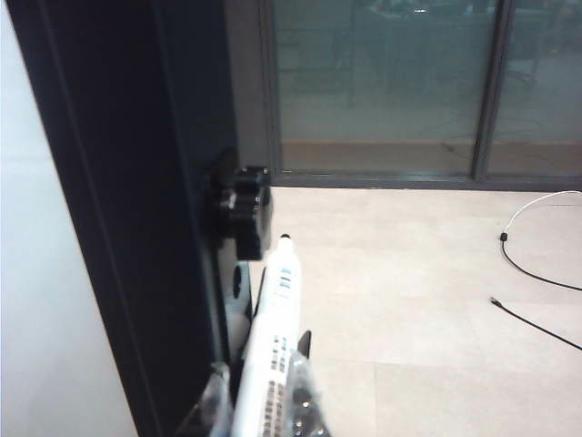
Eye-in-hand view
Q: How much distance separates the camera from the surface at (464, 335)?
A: 50.2 inches
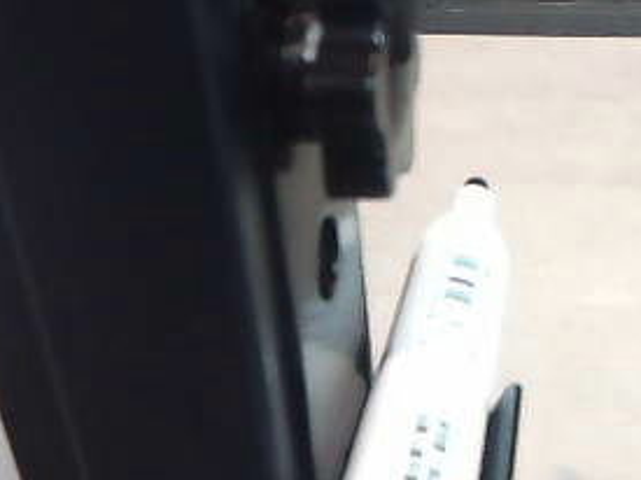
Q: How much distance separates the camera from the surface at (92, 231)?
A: 3.6 inches
